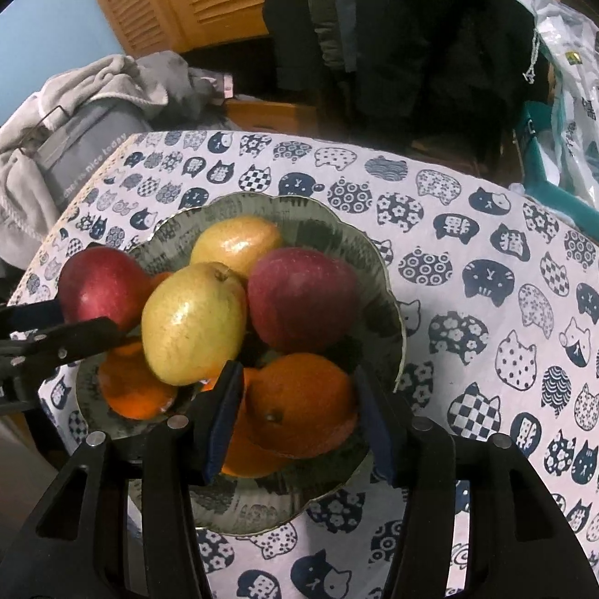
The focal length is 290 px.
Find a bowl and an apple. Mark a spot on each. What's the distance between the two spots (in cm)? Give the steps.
Bowl: pixel (233, 506), depth ≈ 15.2 cm
Apple: pixel (302, 294), depth ≈ 14.7 cm
Gap in the image plane ≈ 15.1 cm
Depth gap = 15.2 − 14.7 = 0.5 cm
Total distance = √(gap in the image plane² + depth gap²) = √(15.1² + 0.5²) = 15.1 cm
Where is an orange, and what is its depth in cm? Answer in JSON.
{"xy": [302, 404], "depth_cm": 9.3}
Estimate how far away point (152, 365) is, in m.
0.149
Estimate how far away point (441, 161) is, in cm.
56.0
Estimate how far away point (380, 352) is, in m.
0.147
